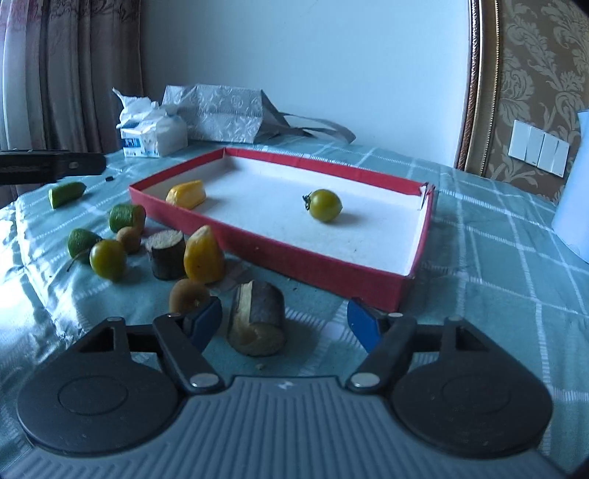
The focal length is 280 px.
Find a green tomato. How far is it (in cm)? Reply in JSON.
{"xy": [324, 205], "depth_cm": 27.2}
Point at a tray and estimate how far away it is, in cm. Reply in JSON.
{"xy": [367, 255], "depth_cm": 24.1}
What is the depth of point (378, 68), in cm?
60.6
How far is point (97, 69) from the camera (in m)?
0.736
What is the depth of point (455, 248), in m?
0.250
